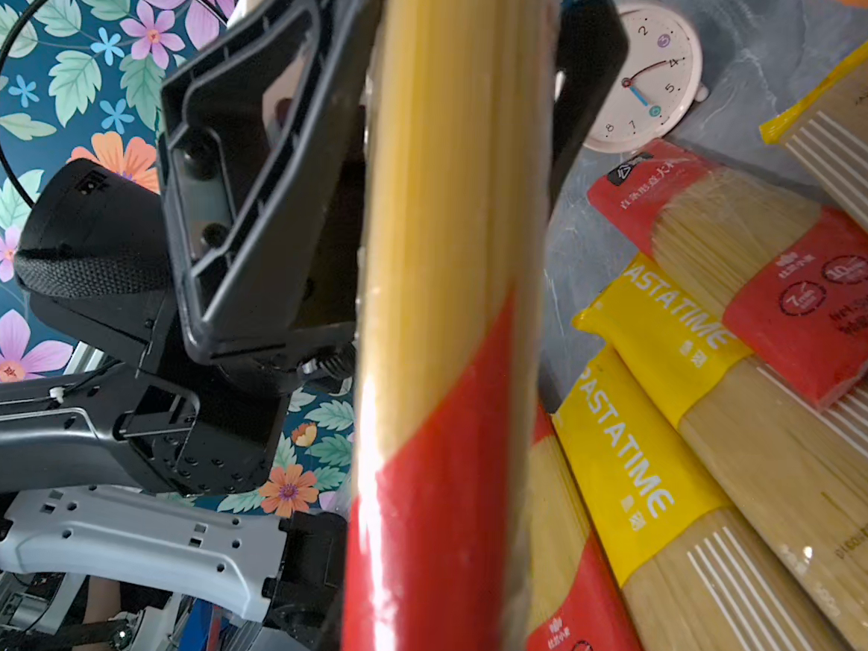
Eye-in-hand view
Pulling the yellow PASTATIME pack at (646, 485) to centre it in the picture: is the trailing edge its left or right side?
right
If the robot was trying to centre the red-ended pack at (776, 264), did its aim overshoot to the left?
yes
